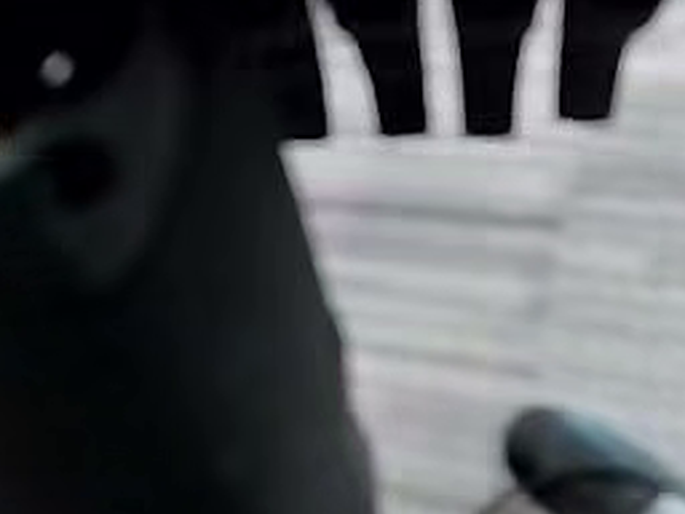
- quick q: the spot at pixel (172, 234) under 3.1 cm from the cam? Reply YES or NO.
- NO.
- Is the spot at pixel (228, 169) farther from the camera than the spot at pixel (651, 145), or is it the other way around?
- The spot at pixel (651, 145).
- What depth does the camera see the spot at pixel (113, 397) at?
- 7.4 cm.
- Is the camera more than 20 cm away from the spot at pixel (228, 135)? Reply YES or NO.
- NO.
